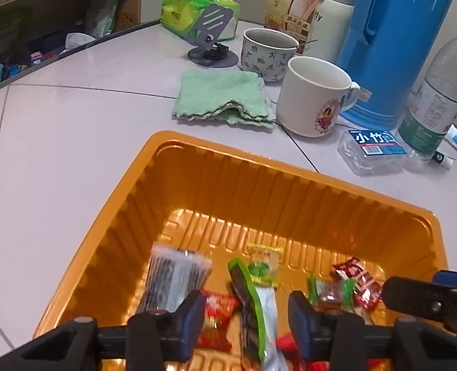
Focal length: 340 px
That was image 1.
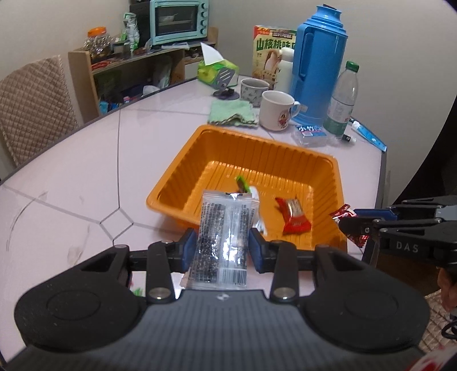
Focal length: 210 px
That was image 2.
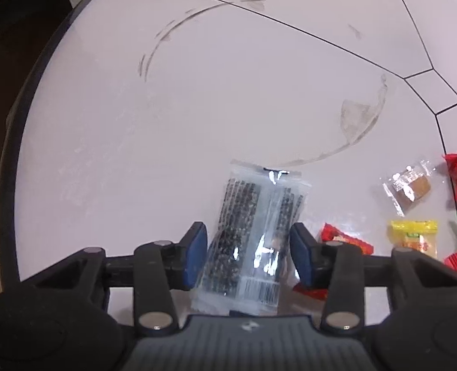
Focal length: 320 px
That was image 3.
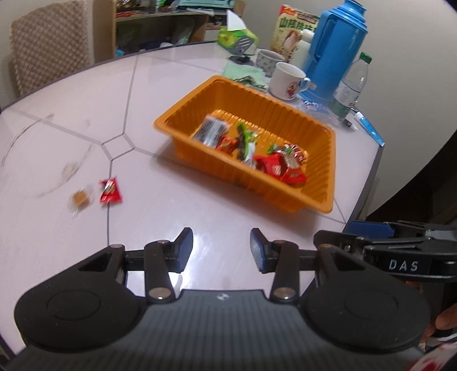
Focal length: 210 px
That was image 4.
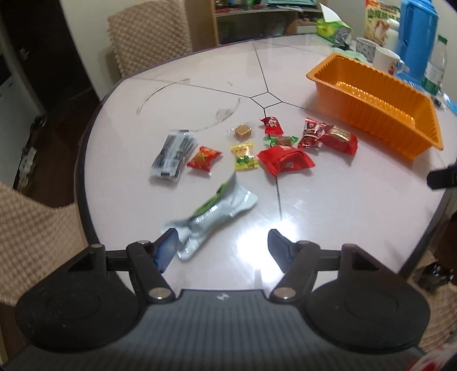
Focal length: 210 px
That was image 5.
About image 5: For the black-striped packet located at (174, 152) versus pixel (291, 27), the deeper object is pixel (291, 27).
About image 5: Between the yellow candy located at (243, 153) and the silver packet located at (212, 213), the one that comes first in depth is the silver packet.
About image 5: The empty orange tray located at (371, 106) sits 26 centimeters from the camera.
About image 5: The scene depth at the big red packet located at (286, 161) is 26 centimeters.
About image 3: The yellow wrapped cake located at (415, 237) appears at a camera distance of 17 centimeters.
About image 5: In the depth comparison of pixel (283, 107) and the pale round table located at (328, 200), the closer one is the pale round table located at (328, 200).
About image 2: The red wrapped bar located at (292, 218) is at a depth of 31 centimeters.
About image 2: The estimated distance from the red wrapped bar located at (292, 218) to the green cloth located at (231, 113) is 33 centimeters.
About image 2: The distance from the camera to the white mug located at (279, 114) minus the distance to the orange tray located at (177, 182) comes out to 16 centimeters.
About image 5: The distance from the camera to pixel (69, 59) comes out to 181 centimeters.
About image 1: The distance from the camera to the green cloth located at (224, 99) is 42 centimeters.
